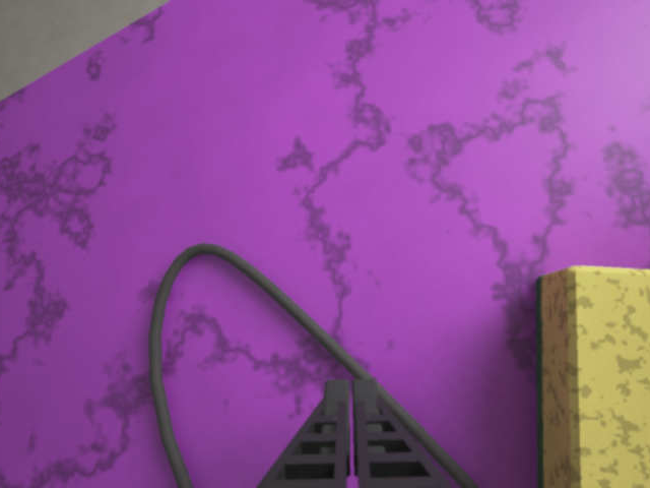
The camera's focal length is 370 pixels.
Along the depth axis, the surface at [15, 86] lies beyond the surface at [210, 354] by 1.199 m.
Between the surface at [39, 116] and the surface at [361, 144], the greater distance from the camera belongs to the surface at [39, 116].
The surface at [23, 467] sits 0.184 m from the camera.
